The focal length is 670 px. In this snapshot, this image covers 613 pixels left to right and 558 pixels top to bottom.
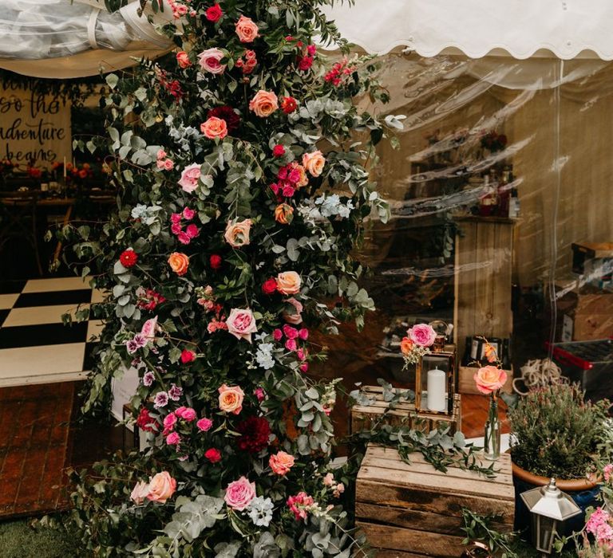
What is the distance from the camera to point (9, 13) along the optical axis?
255cm

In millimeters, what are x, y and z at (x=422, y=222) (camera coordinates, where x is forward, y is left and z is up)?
(3529, -614, 301)

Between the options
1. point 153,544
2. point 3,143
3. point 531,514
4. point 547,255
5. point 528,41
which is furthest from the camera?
point 3,143

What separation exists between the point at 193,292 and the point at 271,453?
605mm

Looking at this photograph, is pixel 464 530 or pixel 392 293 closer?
pixel 464 530

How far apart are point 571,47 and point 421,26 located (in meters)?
0.70

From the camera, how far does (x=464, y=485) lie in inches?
88.3

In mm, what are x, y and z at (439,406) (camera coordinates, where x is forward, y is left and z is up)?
(2613, -520, -498)

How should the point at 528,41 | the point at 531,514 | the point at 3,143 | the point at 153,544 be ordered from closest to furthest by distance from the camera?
the point at 153,544 < the point at 531,514 < the point at 528,41 < the point at 3,143

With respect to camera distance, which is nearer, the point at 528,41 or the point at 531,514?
the point at 531,514

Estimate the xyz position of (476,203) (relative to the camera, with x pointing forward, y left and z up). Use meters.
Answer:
(3.55, -0.90, 0.40)

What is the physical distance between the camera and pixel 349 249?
2.29 m

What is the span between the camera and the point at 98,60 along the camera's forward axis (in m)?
2.78

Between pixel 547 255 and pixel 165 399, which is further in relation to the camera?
pixel 547 255

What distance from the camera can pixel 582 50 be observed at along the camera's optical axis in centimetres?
310

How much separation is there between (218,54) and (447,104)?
67.7 inches

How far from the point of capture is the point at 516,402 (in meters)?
2.81

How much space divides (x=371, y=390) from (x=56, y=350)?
2.80 metres

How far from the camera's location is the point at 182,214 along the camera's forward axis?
2018 mm

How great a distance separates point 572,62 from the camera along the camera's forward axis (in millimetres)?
3385

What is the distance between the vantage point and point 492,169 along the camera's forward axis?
11.5 feet

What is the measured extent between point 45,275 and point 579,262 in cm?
552

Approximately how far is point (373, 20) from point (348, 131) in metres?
0.84
